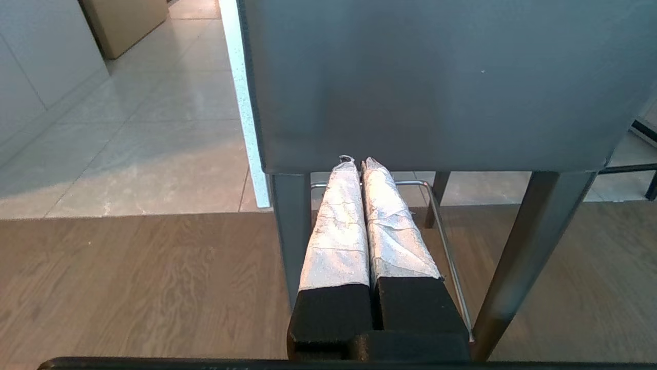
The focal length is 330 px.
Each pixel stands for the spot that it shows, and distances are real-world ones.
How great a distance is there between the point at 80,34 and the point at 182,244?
4.638 ft

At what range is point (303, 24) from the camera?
0.257 meters

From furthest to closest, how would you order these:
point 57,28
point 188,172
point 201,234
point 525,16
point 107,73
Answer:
point 107,73
point 57,28
point 188,172
point 201,234
point 525,16

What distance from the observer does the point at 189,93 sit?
5.542 feet

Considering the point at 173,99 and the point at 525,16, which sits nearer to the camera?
the point at 525,16

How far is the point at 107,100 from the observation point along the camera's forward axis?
5.328 feet

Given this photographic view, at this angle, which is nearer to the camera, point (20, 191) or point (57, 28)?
point (20, 191)

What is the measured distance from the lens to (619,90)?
0.990ft

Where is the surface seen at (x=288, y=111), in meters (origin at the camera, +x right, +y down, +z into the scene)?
(-0.038, -0.070, 0.304)

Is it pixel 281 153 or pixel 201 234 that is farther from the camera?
pixel 201 234

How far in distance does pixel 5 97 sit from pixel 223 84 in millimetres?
869

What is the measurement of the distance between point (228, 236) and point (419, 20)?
0.846 meters

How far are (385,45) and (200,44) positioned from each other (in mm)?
2373

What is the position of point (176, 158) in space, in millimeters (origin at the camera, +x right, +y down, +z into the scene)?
(-582, -114, 1264)

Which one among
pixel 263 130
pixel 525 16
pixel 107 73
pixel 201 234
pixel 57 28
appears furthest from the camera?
pixel 107 73

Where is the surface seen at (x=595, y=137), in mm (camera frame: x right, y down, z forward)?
(268, -50, 334)

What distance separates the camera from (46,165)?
4.003 feet

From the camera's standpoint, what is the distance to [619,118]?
1.053 ft

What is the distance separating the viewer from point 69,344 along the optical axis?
730mm

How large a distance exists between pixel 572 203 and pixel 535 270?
0.128 metres

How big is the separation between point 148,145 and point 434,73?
1.329 m

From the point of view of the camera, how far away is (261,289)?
33.14 inches

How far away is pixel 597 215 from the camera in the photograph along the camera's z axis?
1048 mm
